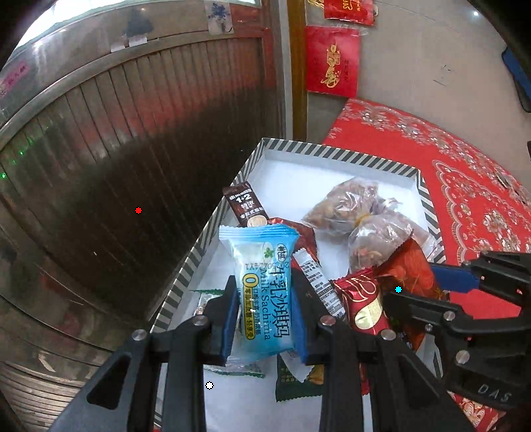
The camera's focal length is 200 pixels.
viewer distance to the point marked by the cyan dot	3.8 inches
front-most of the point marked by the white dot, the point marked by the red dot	the point marked by the white dot
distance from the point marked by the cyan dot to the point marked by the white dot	5.9 inches
